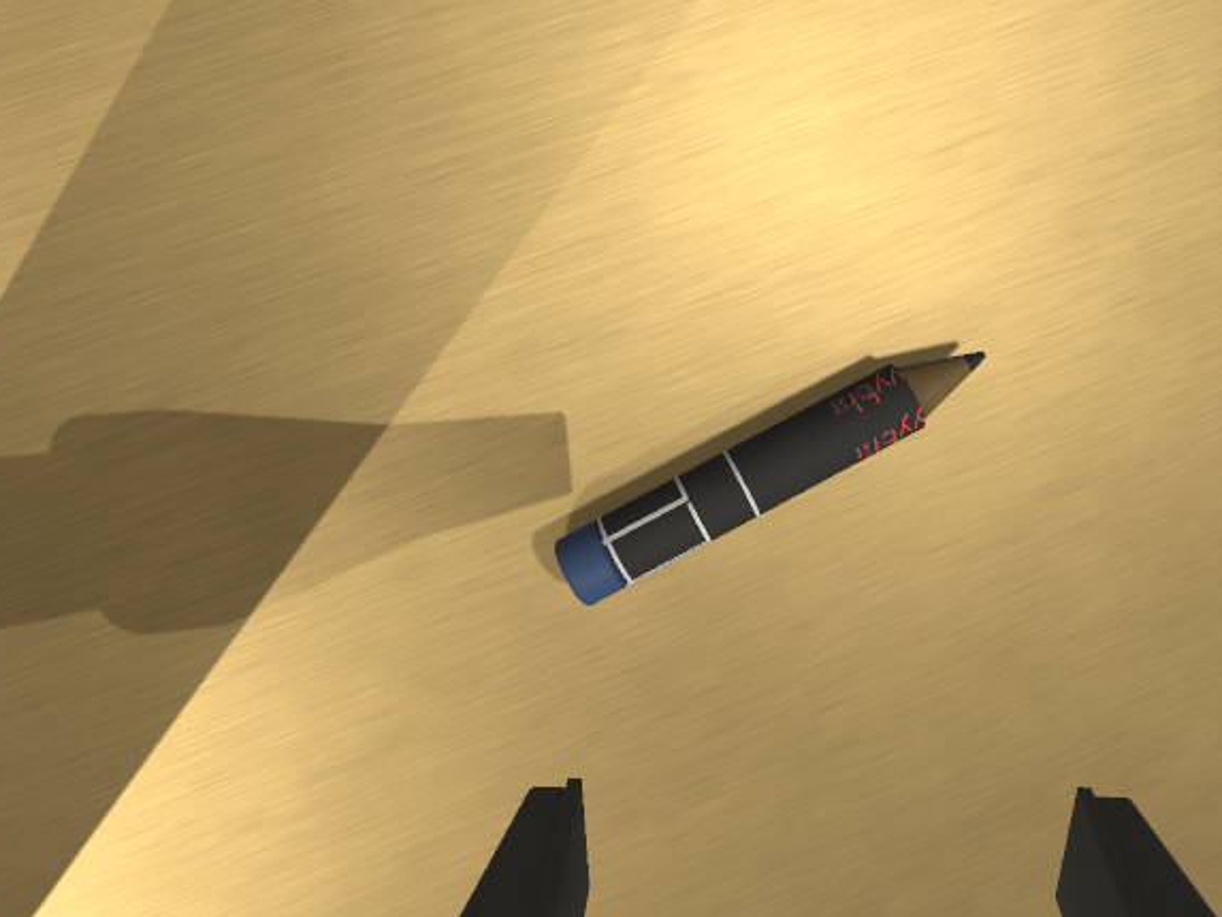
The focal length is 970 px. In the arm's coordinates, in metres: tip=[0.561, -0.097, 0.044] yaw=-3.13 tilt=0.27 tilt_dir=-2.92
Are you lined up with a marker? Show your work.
Marker: pixel (756, 476)
Spot straight below the gripper: (653, 447)
Gap right in the picture ≈ 0.020 m
Gap up in the picture ≈ -0.002 m
Picture right, in the arm's axes = (cos(yaw), sin(yaw)) = (cos(-3.13), sin(-3.13)) = (-1.000, -0.012)
Picture up, in the arm's axes = (-sin(yaw), cos(yaw)) = (0.012, -1.000)
Move = gap right · picture right + gap up · picture up = 0.020 · (-1.000, -0.012) + (-0.002) · (0.012, -1.000) = (-0.020, 0.002) m
Target = tip + move = (0.561, -0.097) + (-0.020, 0.002) = (0.541, -0.095) m
Distance to move = √((-0.020)² + 0.002²) = 0.02010 m
Lined up (within 0.02 m)? 0.02010 ≥ 0.02, so no
